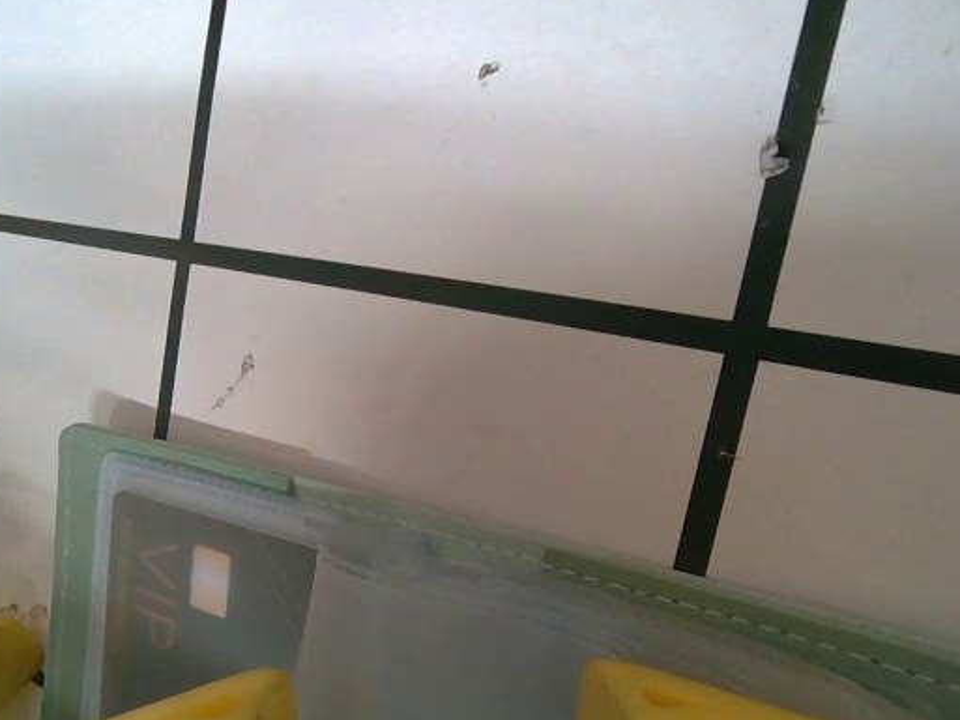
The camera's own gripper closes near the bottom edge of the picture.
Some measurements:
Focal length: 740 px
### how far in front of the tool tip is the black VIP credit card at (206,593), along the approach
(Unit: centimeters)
3.3 centimeters

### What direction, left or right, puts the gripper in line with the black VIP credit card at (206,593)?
left

